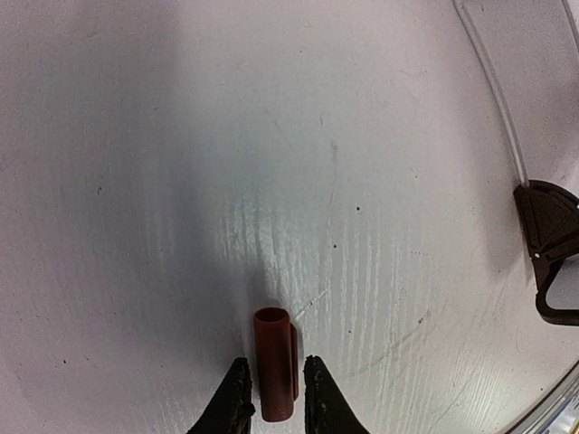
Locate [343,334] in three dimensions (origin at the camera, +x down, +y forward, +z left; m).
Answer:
(0.045, 0.104, -0.022)

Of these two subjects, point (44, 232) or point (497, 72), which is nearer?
point (44, 232)

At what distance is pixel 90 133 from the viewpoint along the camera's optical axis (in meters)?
0.071

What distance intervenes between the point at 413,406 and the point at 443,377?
0.022 metres

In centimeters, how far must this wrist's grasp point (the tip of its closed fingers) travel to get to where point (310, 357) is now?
1.0

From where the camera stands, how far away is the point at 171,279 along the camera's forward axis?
8.3 cm

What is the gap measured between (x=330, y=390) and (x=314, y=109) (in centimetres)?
7.9

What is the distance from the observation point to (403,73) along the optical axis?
9.6 cm

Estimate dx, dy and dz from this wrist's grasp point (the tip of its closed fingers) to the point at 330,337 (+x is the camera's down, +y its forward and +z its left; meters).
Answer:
(-0.007, 0.008, -0.017)

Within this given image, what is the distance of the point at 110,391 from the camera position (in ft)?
0.266

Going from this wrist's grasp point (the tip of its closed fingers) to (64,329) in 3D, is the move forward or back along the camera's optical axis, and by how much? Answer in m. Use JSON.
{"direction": "back", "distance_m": 0.019}

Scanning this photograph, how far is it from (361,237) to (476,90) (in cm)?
8.4

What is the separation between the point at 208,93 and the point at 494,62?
0.131 meters

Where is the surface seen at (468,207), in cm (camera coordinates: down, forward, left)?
(-0.2, 11.4, -7.9)

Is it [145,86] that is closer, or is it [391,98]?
[145,86]

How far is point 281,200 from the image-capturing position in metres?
0.089

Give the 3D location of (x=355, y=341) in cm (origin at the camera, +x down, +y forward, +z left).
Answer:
(4.8, 10.6, -2.7)

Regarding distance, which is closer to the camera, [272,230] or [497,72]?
[272,230]

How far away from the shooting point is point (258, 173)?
8.6 cm

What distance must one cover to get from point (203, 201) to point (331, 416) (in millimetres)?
64

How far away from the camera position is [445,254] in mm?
113

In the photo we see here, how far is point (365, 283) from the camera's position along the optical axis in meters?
0.103

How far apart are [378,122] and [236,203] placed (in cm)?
5.3

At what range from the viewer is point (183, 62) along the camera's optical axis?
0.248 feet

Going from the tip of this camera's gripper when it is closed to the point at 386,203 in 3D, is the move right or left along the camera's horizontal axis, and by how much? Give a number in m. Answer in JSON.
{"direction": "right", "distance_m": 0.035}
